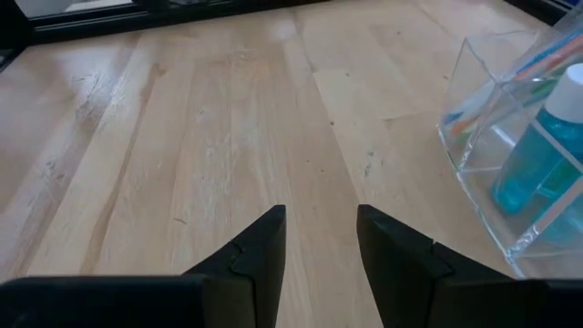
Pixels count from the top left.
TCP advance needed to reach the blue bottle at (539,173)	55 mm
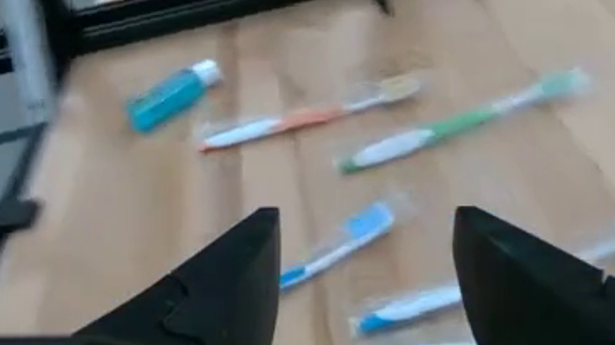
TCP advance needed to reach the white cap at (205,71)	382 mm
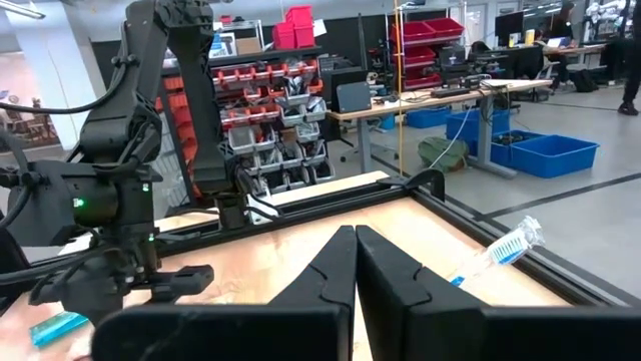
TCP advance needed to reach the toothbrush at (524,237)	115 mm
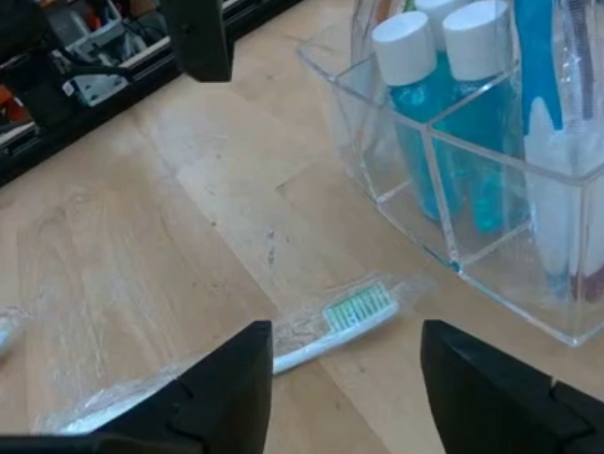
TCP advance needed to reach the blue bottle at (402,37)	101 mm
